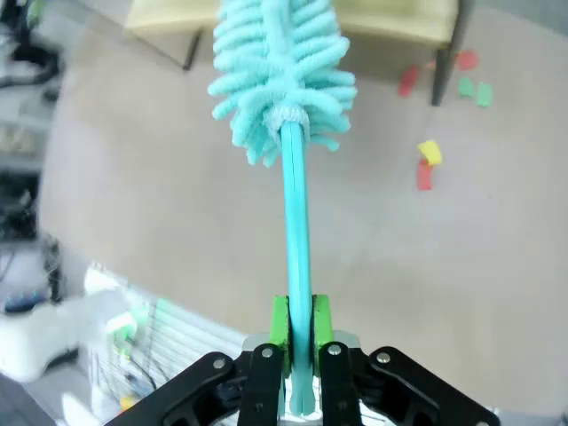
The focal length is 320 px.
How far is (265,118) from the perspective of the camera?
0.469ft

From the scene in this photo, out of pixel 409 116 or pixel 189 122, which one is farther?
pixel 189 122

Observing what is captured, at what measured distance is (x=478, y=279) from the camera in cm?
36.3

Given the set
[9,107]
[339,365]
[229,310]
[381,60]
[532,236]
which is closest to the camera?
[339,365]

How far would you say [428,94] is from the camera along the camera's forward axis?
0.379 metres

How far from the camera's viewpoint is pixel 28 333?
45.8 centimetres

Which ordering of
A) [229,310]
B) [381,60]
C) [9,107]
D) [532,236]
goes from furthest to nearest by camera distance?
[9,107] > [229,310] > [381,60] > [532,236]

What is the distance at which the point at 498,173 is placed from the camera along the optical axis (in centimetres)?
34.7

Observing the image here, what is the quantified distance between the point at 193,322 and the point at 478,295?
55.4 centimetres

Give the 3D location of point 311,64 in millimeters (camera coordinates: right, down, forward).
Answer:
(17, -73, 138)

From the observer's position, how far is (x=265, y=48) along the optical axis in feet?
0.464

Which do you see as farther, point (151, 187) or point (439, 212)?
point (151, 187)

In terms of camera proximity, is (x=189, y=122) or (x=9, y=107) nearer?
(x=189, y=122)

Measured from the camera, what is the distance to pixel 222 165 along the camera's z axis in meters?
0.503

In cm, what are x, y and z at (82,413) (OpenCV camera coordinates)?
(-56.3, 56.2, 71.5)

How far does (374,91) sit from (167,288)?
1.550 ft

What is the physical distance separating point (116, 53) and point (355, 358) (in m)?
0.759

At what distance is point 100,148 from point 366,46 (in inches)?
22.01

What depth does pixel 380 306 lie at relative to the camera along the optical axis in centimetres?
41.7

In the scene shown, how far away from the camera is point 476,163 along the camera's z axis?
35.9 cm

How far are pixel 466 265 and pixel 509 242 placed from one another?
6.9 cm

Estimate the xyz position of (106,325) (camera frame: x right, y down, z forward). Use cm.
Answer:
(-40.9, 25.1, 68.9)

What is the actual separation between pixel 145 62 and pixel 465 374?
78.0 centimetres
